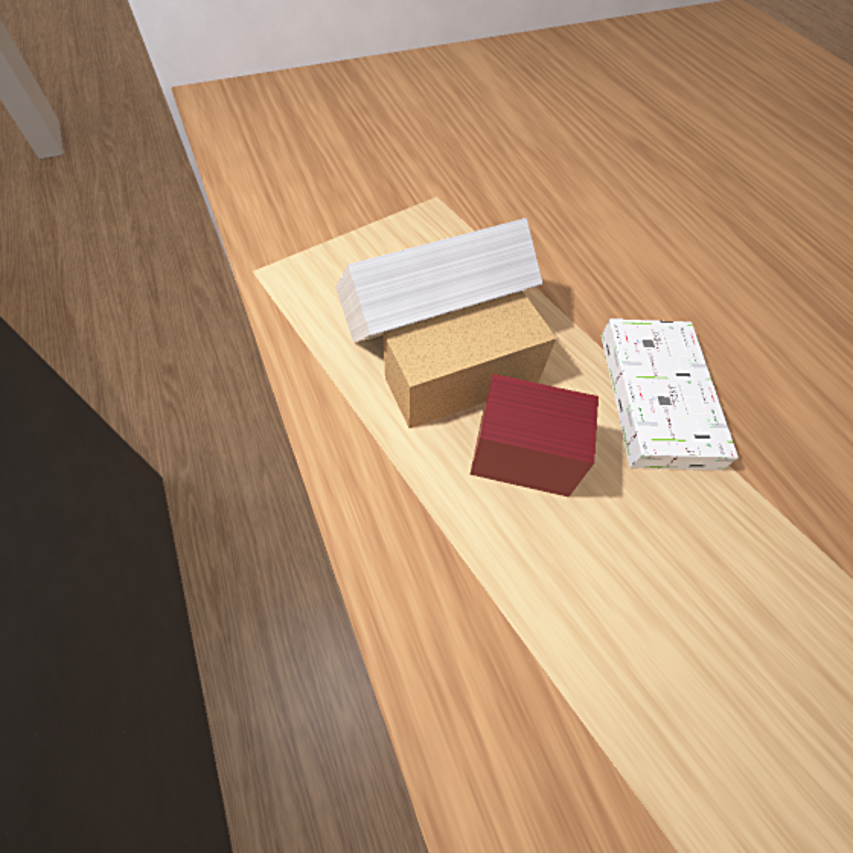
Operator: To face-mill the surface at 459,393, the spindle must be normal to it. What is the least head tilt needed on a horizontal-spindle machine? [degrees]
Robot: ~0°
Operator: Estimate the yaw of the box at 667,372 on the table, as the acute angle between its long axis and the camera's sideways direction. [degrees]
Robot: ~89°
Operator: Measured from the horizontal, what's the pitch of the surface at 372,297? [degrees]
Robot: ~38°
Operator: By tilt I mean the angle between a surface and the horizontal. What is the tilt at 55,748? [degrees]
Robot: ~90°
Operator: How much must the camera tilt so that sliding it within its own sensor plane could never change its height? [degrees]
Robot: ~30°
